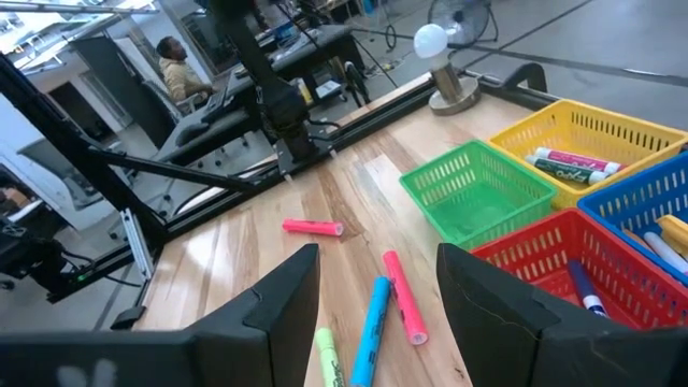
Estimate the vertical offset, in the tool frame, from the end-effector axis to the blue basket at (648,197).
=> down by 50 mm
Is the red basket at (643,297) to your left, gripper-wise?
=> no
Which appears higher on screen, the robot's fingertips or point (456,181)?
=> point (456,181)
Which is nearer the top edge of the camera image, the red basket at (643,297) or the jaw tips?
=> the jaw tips
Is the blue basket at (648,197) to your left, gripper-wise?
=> no
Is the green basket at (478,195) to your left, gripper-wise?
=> no
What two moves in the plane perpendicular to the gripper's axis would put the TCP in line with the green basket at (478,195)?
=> right by 159 mm, then down by 100 mm
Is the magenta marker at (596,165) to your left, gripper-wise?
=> no
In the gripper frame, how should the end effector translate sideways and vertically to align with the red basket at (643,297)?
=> right by 202 mm, then down by 99 mm
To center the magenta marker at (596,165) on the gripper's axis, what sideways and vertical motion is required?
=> right by 259 mm, then down by 45 mm
